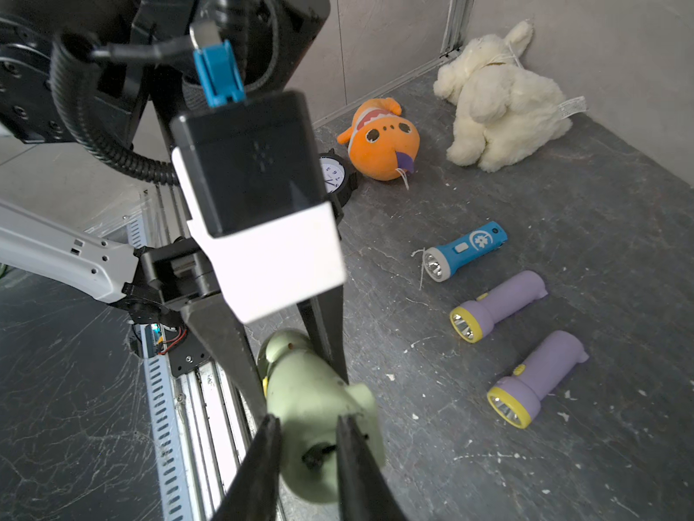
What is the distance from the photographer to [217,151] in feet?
0.20

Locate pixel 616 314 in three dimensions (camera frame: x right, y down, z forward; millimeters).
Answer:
(341, 66, 421)

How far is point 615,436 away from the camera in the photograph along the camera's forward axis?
0.37 metres

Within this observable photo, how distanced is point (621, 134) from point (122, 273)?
2.576ft

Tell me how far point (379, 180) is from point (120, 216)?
0.56 metres

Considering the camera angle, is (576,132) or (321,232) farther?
(576,132)

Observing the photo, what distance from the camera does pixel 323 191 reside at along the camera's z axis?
2.83 inches

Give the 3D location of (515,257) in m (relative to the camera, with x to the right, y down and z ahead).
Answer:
(0.245, -0.004, 0.466)

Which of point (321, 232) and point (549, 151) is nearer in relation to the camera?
point (321, 232)

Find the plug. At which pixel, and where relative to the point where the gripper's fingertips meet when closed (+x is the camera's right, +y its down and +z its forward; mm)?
[319, 450], offset (1, 11, 6)

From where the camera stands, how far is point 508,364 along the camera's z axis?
1.331ft

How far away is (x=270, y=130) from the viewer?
0.209ft

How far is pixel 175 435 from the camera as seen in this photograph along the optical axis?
39.4 cm

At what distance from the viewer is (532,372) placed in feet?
1.21

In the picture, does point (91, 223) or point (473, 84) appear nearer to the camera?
point (473, 84)

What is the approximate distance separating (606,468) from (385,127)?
1.586 ft

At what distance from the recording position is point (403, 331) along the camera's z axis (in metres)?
0.43

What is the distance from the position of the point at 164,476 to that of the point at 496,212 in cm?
61.4
